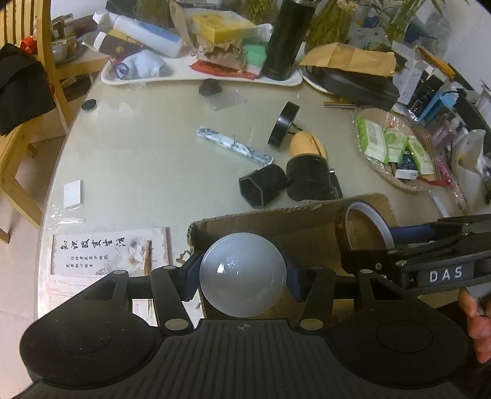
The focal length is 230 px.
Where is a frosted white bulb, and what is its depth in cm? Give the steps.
Position in the image: (243, 275)
Endpoints: (214, 242), (271, 308)
Size in pixels = √((271 - 214)² + (308 - 242)²) = 87 px
Physical size ≈ 5.1 cm
Distance from the camera = focal length · physical size / size in pixels = 230 · 5.1 / 87 = 13.5 cm
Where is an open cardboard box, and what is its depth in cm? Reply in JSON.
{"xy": [276, 221], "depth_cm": 22.5}
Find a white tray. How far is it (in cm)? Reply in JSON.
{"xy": [176, 75], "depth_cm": 38.4}
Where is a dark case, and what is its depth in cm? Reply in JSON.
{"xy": [356, 83], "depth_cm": 38.6}
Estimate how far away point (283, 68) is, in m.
0.415
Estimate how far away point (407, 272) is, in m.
0.096
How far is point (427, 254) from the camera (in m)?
0.096
